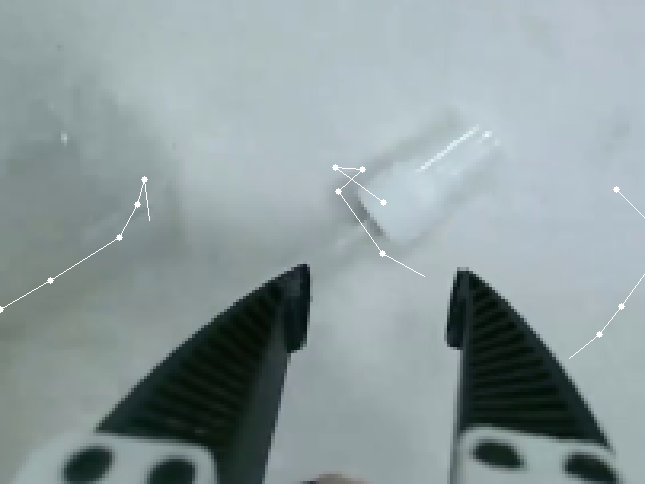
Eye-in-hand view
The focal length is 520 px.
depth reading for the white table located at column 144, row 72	15.9 centimeters.
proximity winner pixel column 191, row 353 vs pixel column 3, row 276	Pixel column 191, row 353.
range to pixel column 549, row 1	15.1 centimeters.
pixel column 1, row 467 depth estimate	21.6 centimeters.
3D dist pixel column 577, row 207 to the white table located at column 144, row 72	14.6 centimeters.
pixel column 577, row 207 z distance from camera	17.3 centimeters.
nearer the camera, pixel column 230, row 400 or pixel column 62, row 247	Pixel column 230, row 400.
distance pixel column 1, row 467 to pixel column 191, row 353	16.9 centimeters.
